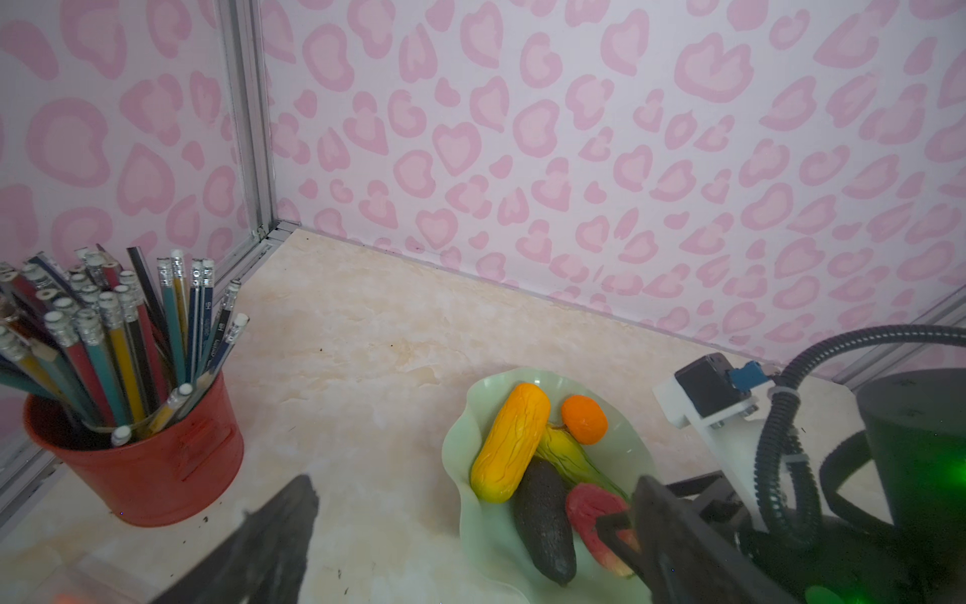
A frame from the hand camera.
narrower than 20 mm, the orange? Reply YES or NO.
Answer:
NO
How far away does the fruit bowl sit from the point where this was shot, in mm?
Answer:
296
